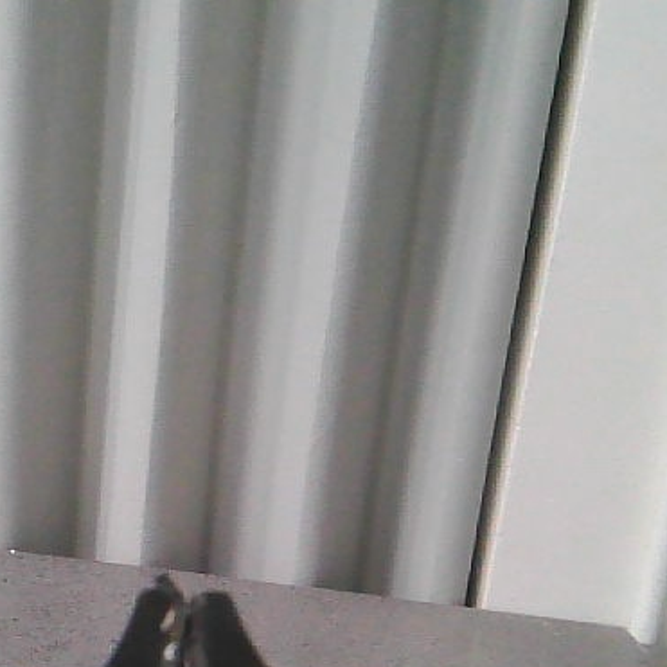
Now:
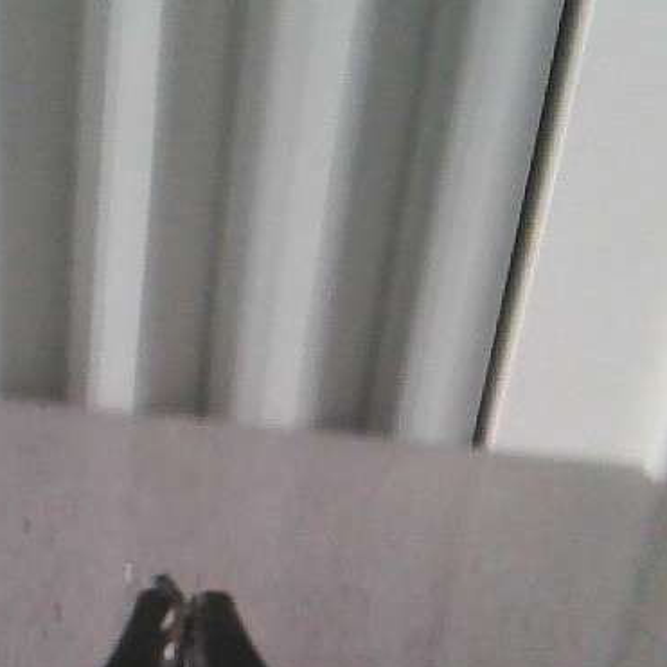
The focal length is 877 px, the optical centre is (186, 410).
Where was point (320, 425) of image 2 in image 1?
[318, 586]
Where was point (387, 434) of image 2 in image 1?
[383, 594]
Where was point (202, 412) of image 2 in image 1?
[205, 573]
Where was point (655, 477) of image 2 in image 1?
[640, 641]
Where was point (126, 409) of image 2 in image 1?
[134, 564]
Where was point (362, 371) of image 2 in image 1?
[357, 529]
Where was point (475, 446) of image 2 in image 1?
[467, 607]
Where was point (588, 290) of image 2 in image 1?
[567, 462]
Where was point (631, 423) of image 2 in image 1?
[615, 587]
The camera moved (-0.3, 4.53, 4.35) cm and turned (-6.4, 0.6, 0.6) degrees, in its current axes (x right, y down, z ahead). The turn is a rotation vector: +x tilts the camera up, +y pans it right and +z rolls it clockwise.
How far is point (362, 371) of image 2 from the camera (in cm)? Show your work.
Same point in image 1: (357, 529)
Lens distortion: small
With the camera's turn undone = (357, 529) rotated by (6.4, -0.6, -0.6) degrees = (347, 428)
Parallax in y = 428 - 371 = 57 px
Pixels from centre = 428 - 410 = 18 px
Depth = (focal length * move down - pixels from centre * move ahead) / parallax = (877 * 4.53 - 18 * 4.35) / 57 = (3972.81 - 78.3) / 57 = 3894.51 / 57 = 68.3 cm
